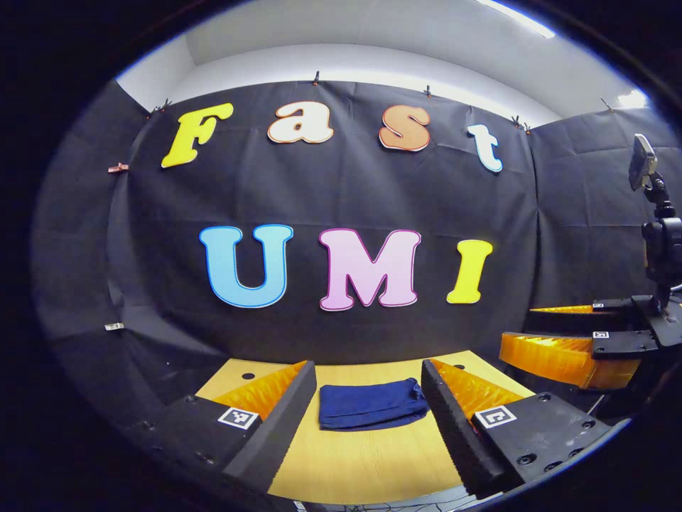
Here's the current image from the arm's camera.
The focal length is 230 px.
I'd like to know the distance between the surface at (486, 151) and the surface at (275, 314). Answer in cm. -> The distance is about 97.7 cm.
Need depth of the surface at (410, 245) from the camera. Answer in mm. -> Looks like 644 mm.
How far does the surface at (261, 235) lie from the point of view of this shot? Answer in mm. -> Looks like 635 mm.
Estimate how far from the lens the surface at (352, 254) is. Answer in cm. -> Its depth is about 64.7 cm.
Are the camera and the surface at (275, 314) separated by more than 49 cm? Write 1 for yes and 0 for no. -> 1
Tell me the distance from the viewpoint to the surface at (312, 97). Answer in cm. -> The surface at (312, 97) sits about 59.2 cm away.
